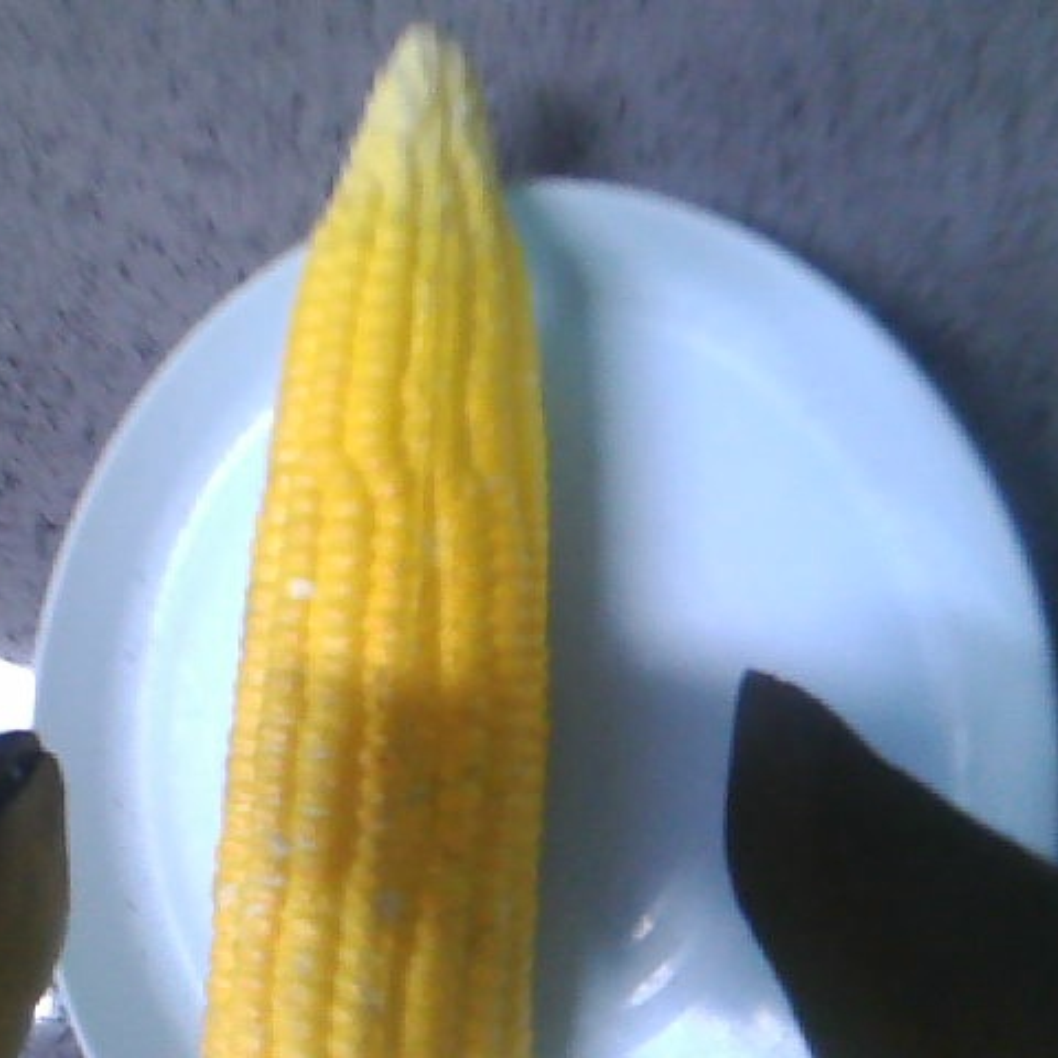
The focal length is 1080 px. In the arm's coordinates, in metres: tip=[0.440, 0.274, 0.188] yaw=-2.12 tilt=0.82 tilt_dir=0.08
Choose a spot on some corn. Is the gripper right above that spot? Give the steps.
Corn: at (384, 776)
Where the gripper would land: (555, 801)
Offset right in the image ≈ -0.016 m
Offset up in the image ≈ 0.003 m
Image right, in the arm's axes = (cos(yaw), sin(yaw)) = (cos(-2.12), sin(-2.12)) = (-0.522, -0.853)
Image up, in the arm's axes = (-sin(yaw), cos(yaw)) = (0.853, -0.522)
Move = offset right × image right + offset up × image up = -0.016 × (-0.522, -0.853) + 0.003 × (0.853, -0.522) = (0.011, 0.012) m
Target = tip + move = (0.440, 0.274) + (0.011, 0.012) = (0.451, 0.286) m
Length of the move = √(0.011² + 0.012²) = 0.016 m
Lined up (within 0.02 m)? 0.016 < 0.02, so yes
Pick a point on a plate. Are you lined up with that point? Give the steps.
Plate: at (776, 505)
Where the gripper would land: (555, 801)
Offset right in the image ≈ 0.026 m
Offset up in the image ≈ 0.043 m
Image right, in the arm's axes = (cos(yaw), sin(yaw)) = (cos(-2.12), sin(-2.12)) = (-0.522, -0.853)
Image up, in the arm's axes = (-sin(yaw), cos(yaw)) = (0.853, -0.522)
Move = offset right × image right + offset up × image up = 0.026 × (-0.522, -0.853) + 0.043 × (0.853, -0.522) = (0.023, -0.045) m
Target = tip + move = (0.440, 0.274) + (0.023, -0.045) = (0.463, 0.229) m
Length of the move = √(0.023² + (-0.045)²) = 0.051 m
Lined up (within 0.02 m)? 0.051 ≥ 0.02, so no
